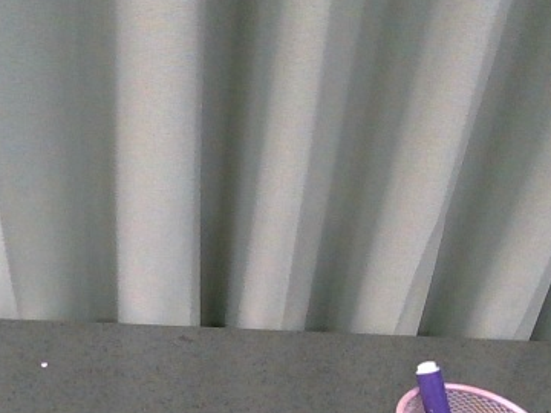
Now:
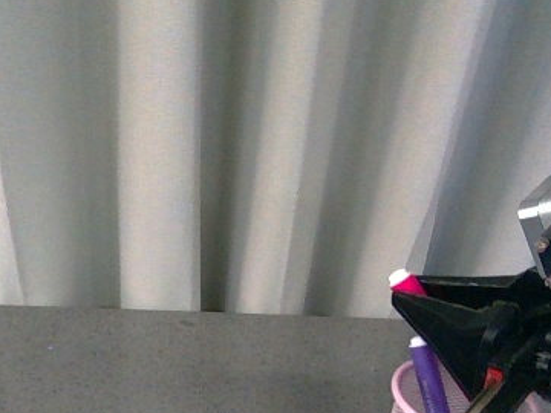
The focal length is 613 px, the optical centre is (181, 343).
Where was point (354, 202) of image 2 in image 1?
[358, 216]
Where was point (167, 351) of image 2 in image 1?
[165, 368]
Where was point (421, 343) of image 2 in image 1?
[428, 369]
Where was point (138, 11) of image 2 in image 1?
[137, 19]
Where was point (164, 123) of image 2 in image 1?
[163, 134]
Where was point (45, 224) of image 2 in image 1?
[40, 236]
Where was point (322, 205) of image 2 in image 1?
[325, 219]
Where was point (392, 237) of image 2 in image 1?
[398, 253]
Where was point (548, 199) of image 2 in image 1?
moved
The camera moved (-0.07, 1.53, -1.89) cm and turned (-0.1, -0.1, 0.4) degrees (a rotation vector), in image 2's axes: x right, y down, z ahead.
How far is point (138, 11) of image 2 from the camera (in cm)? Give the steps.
In image 1: (137, 19)
Lens distortion: small
Without the rotation = (137, 19) rotated by (0.1, 0.1, -0.4) degrees = (136, 18)
Disparity in y = 18 - 11 = 7 px, too small to triangulate
Depth by eye ≈ 51.2 cm
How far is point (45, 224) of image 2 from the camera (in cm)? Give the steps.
In image 1: (40, 236)
Lens distortion: small
Without the rotation = (40, 236) rotated by (0.1, 0.1, -0.4) degrees = (40, 236)
Disparity in y = 236 - 224 = 12 px
Pixels from centre = 236 - 343 = -107 px
Depth = (focal length · move down - pixels from centre · move ahead) / disparity = (613 · 1.53 - (-107) · (-1.89)) / 12 = (937.89 - 202.23) / 12 = 735.66 / 12 = 61.3 cm
